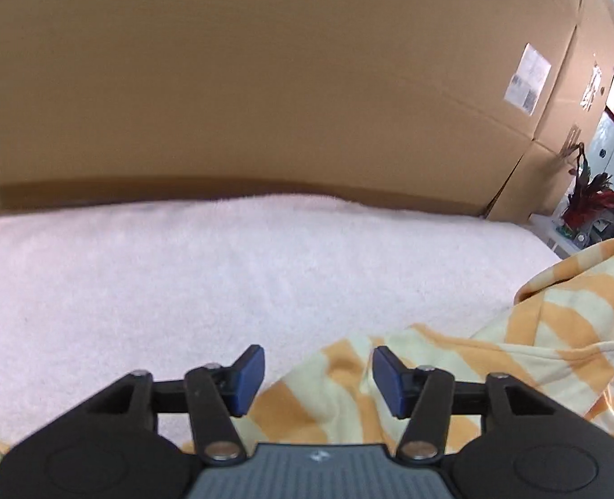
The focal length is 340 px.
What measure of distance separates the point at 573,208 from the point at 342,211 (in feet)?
1.69

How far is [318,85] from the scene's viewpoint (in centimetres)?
28.0

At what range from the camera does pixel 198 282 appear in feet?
0.73

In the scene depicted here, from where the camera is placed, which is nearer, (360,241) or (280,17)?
(280,17)

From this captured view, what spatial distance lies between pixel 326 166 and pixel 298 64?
115mm

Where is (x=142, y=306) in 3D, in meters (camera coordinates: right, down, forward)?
(-0.104, 0.034, 0.193)

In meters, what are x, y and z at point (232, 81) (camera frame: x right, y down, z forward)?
(-0.063, -0.141, 0.252)

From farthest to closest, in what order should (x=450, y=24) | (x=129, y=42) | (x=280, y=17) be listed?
(x=450, y=24) → (x=280, y=17) → (x=129, y=42)

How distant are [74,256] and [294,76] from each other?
0.757ft

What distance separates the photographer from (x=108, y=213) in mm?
254

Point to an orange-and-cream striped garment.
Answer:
[551,332]

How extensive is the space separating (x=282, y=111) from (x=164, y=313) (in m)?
0.20

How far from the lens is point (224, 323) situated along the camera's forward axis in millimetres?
199

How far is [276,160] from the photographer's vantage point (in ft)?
1.05

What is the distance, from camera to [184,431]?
5.27 inches

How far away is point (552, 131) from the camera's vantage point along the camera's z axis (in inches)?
16.37

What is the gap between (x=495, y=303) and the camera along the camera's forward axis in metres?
0.28

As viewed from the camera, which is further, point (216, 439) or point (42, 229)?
point (42, 229)
